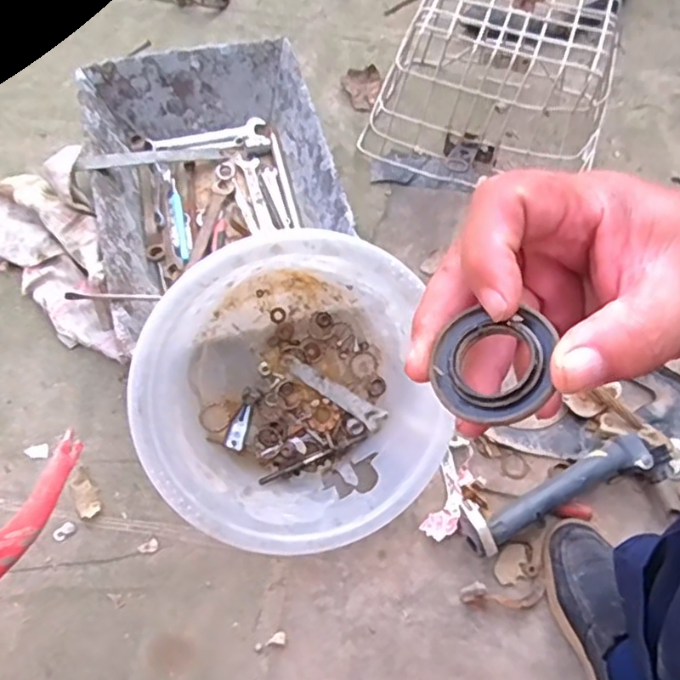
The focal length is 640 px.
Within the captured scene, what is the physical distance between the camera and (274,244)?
0.622 meters

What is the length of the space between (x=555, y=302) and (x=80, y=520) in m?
0.646

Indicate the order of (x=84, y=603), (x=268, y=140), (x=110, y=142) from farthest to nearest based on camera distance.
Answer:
1. (x=268, y=140)
2. (x=110, y=142)
3. (x=84, y=603)

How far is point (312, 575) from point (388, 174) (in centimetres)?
58.2

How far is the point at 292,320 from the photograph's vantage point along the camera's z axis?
2.453 feet

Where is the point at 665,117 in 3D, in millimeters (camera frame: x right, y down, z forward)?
(547, -374, 1072)

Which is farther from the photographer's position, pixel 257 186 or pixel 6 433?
pixel 257 186

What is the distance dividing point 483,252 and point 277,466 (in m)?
0.595

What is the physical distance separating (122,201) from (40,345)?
0.214m

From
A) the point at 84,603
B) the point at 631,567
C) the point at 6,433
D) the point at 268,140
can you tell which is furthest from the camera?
the point at 268,140

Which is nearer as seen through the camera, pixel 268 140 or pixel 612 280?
pixel 612 280

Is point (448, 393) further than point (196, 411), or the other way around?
point (196, 411)

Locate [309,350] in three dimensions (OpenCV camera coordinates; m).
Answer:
(-0.036, 0.013, 0.756)

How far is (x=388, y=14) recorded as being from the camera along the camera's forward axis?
44.50 inches

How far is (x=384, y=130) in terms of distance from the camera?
38.73 inches

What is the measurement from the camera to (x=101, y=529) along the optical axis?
2.384ft

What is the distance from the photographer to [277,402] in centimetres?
75.7

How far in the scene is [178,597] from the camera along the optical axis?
0.709 m

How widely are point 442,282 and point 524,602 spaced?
1.951ft

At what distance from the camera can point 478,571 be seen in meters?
0.740

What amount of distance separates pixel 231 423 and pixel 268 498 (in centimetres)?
9.6

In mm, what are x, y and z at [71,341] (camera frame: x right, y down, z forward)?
(-340, 2, 809)

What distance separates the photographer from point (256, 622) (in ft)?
2.307
